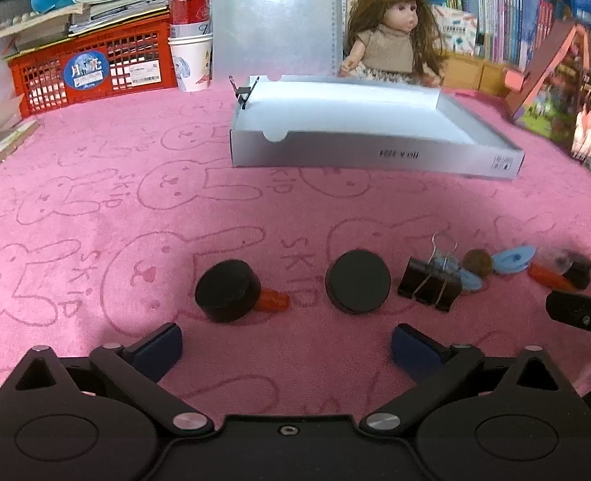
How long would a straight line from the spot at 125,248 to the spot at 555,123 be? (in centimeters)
67.3 centimeters
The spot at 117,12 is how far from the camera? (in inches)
16.0 inches
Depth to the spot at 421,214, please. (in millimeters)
239 millimeters
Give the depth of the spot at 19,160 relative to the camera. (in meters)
0.315 meters
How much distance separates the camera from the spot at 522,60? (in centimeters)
58.4 centimeters
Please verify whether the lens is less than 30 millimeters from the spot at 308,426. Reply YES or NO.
NO
